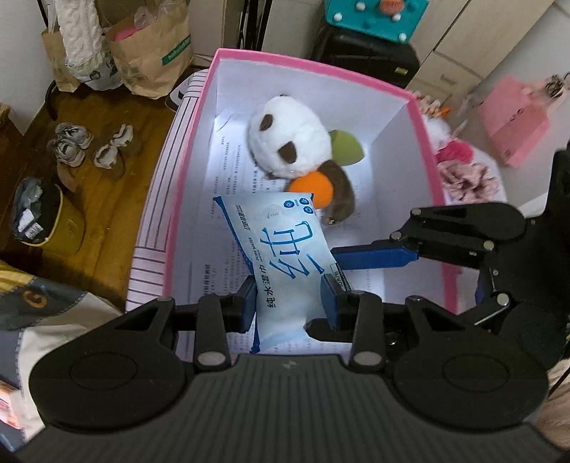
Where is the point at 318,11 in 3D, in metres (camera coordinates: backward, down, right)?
(-0.743, -0.755, 0.112)

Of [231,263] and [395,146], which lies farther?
[395,146]

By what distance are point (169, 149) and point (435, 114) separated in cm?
122.4

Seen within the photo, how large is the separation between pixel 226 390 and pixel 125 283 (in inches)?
36.69

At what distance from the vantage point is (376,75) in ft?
2.560

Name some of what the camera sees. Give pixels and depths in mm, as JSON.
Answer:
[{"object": "striped table", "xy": [153, 199], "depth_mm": 251}, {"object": "black suitcase", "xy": [367, 61], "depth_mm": 726}, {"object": "pink box", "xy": [425, 144], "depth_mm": 223}, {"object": "panda plush", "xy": [289, 142], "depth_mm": 232}]

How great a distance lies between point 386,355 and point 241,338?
186 millimetres

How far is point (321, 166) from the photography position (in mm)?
258

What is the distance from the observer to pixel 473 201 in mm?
320

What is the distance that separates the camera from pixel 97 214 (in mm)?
827

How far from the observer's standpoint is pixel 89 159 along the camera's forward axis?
878mm

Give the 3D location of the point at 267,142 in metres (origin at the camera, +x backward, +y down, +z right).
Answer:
(-0.234, -0.070, -0.018)

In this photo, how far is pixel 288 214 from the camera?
19.9 centimetres

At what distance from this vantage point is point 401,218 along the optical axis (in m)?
0.254

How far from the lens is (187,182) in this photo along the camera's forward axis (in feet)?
0.580

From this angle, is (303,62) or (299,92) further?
(299,92)

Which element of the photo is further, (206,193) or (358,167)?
(358,167)

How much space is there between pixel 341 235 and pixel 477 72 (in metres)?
1.238
